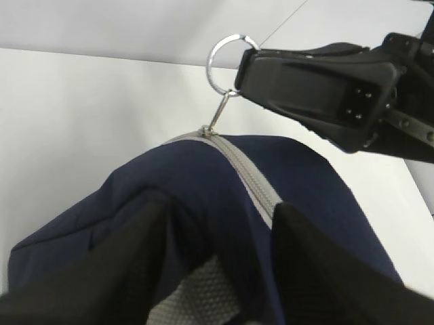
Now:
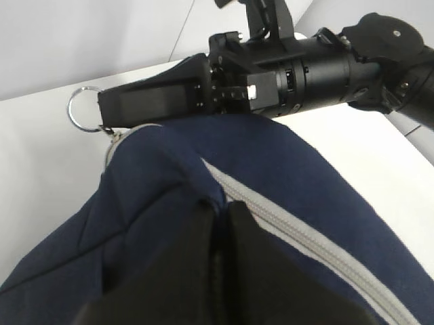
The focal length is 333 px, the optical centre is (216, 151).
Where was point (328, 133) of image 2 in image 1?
[364, 184]
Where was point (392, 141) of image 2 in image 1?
[421, 213]
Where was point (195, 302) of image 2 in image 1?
on the gripper
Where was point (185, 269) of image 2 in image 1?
on the gripper
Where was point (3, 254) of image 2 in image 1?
[47, 189]
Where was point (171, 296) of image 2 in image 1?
on the gripper
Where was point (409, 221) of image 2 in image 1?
hidden
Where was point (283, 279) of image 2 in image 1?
on the gripper
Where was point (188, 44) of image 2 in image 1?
hidden
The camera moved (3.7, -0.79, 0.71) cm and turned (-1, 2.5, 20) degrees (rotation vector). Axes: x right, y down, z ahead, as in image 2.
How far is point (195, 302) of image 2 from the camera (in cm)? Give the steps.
Same point in image 1: it moves with the camera, so can't triangulate
Depth by eye: about 5.8 cm
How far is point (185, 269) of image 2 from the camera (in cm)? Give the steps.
Same point in image 1: it moves with the camera, so can't triangulate
Depth by eye: about 7.3 cm
